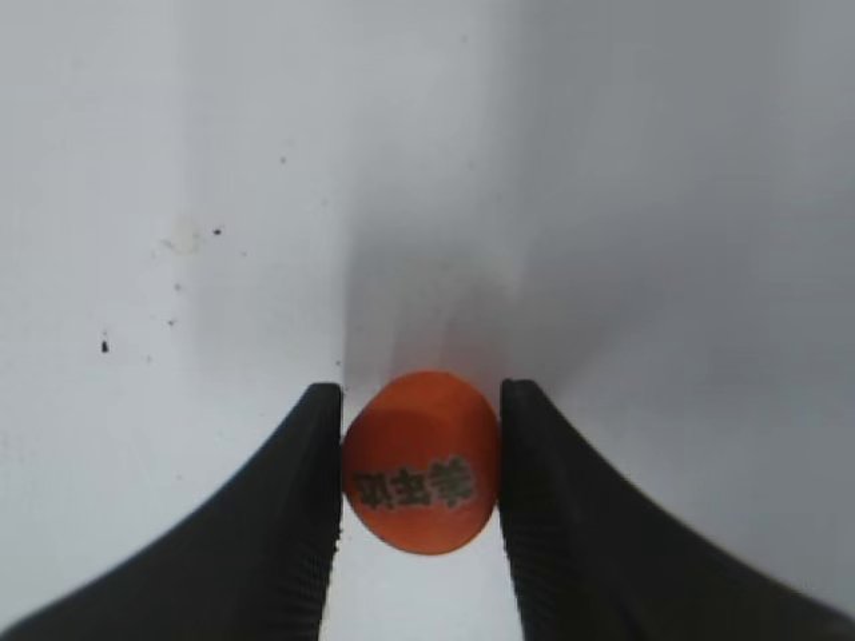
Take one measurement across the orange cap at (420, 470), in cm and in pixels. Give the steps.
Actual size ~ 3.2 cm
Endpoints: (420, 371), (420, 554)
Size in the image = 554 - 371 = 183 px
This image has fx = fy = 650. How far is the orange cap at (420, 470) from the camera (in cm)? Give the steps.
Distance = focal length * actual size / size in the image = 650 * 3.2 / 183 = 11.4 cm
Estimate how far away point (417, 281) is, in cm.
12.4
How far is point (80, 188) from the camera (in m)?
0.13
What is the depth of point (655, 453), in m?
0.12
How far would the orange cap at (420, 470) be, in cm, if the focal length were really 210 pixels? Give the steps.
Distance = focal length * actual size / size in the image = 210 * 3.2 / 183 = 3.7 cm
